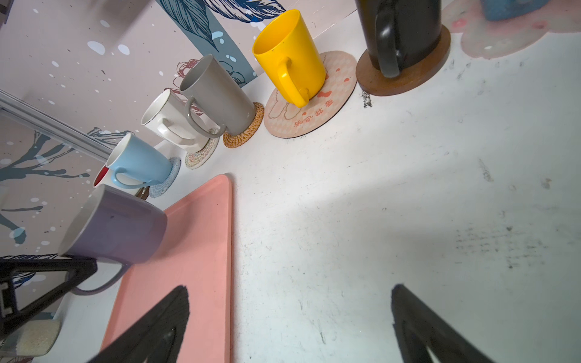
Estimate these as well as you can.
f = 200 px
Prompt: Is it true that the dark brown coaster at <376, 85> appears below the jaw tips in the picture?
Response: no

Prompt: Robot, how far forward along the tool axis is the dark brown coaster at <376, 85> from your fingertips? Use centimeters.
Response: 22.3

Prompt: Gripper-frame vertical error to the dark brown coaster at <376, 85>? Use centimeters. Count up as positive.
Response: 7.0

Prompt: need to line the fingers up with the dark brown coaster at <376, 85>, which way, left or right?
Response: right

